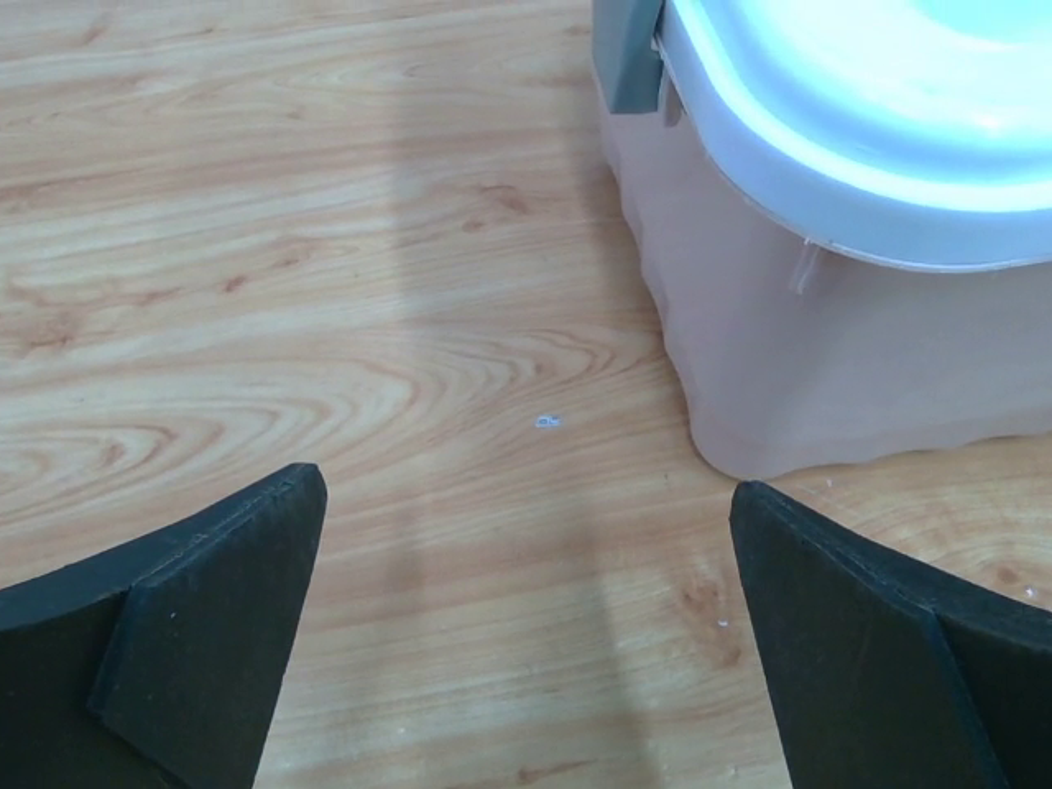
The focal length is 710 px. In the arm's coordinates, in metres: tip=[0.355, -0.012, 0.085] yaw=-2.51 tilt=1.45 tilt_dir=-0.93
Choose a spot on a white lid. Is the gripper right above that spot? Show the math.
White lid: pixel (965, 135)
Spot straight below the gripper: (541, 599)
Offset right in the picture ≈ 0.063 m
Offset up in the picture ≈ 0.017 m
Picture right, in the arm's axes = (cos(yaw), sin(yaw)) = (cos(-2.51), sin(-2.51)) = (-0.807, -0.590)
Picture up, in the arm's axes = (-sin(yaw), cos(yaw)) = (0.590, -0.807)
Move = offset right × picture right + offset up × picture up = 0.063 × (-0.807, -0.590) + 0.017 × (0.590, -0.807) = (-0.041, -0.051) m
Goal = tip + move = (0.355, -0.012) + (-0.041, -0.051) = (0.314, -0.063) m
Distance to move = √((-0.041)² + (-0.051)²) = 0.065 m
Lined up (within 0.02 m)? 0.065 ≥ 0.02, so no
